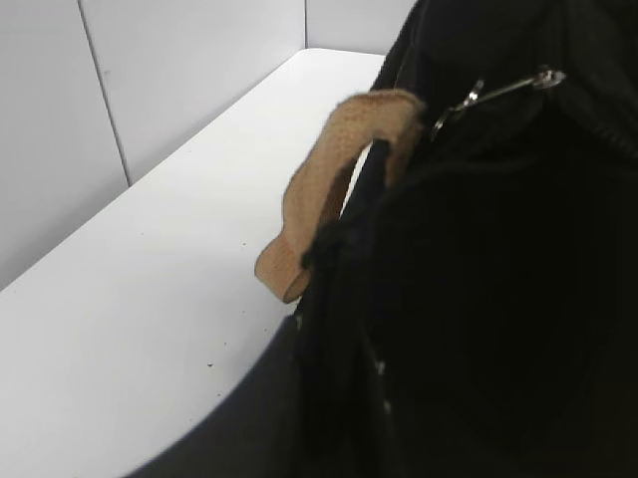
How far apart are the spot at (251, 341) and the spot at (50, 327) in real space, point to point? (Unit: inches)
5.4
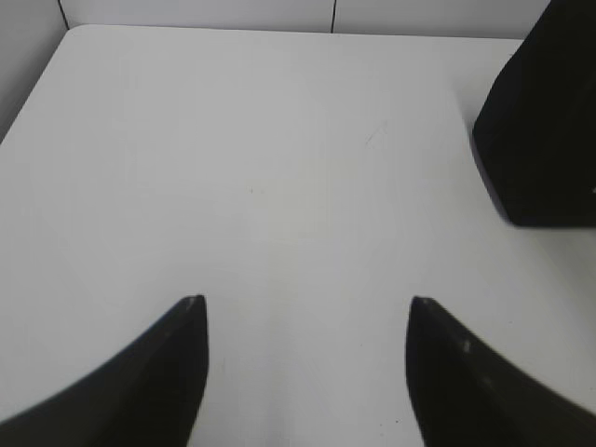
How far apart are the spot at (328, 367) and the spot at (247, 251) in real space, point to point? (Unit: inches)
4.9
